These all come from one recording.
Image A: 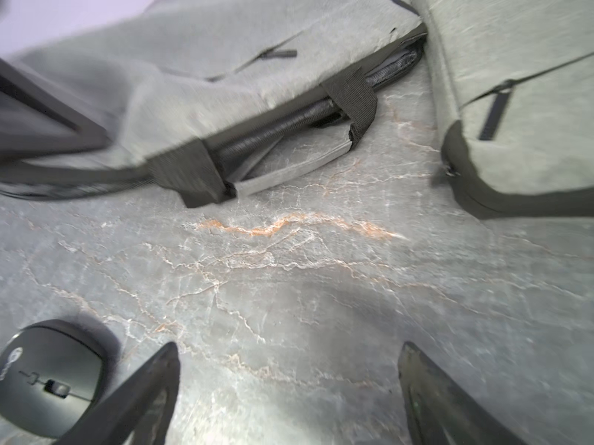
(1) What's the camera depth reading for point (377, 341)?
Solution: Somewhere near 6.3 in.
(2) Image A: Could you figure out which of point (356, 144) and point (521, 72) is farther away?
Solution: Point (356, 144), by depth.
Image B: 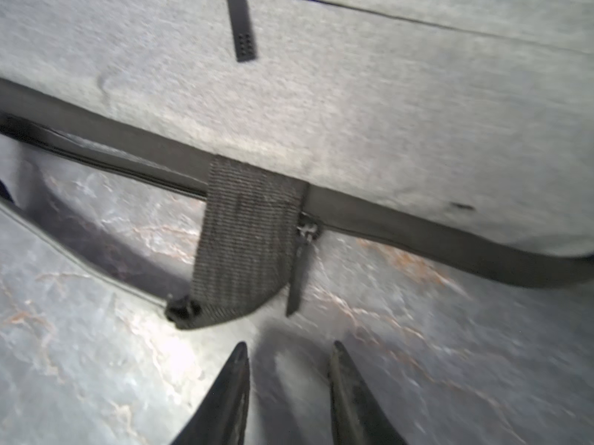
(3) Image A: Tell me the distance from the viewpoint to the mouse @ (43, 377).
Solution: Depth: 6.9 in.
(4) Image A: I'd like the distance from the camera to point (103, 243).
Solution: Point (103, 243) sits about 9.6 in away.
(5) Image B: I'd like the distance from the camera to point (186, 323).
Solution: Roughly 4.0 in from the viewpoint.
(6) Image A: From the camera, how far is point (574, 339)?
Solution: Depth: 5.6 in.
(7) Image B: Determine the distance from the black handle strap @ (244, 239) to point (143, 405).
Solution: roughly 3.0 in
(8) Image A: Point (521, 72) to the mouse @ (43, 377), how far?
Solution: It's about 14.8 in.
